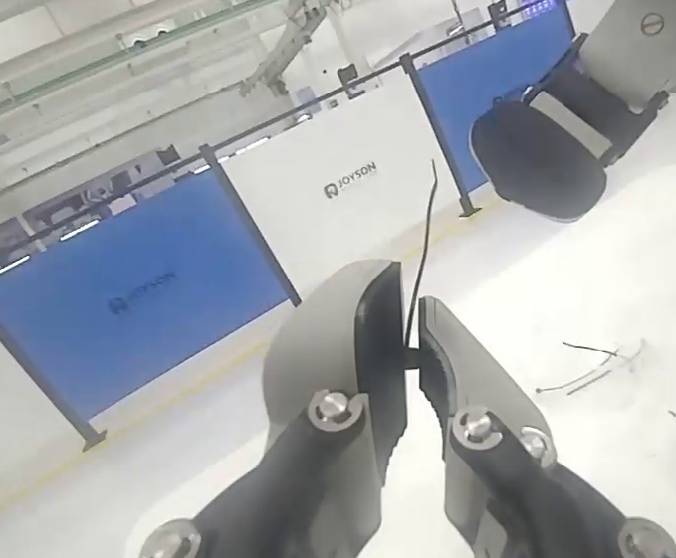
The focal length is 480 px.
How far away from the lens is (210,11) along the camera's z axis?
16.659ft

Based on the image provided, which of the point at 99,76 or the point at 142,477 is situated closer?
the point at 142,477

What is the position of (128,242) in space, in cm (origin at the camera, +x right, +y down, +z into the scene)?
(-119.6, -20.8, 296.1)

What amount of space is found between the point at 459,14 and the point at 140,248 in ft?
12.27

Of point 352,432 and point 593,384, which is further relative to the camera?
point 593,384

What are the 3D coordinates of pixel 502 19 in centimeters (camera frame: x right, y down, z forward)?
(123.8, -198.6, 355.2)

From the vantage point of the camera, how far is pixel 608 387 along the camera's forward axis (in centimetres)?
39.3

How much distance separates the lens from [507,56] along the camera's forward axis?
3.42 m

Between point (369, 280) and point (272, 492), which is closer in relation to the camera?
point (272, 492)

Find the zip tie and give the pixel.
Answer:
(426, 234)

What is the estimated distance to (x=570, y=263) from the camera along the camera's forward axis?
2.067ft

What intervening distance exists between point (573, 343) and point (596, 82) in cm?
34.2

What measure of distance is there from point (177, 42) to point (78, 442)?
3.91 meters

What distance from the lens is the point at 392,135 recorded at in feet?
10.83

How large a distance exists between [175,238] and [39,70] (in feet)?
10.08

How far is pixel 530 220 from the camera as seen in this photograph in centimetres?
282.5

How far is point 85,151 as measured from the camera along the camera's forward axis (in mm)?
4873

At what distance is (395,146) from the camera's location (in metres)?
3.32
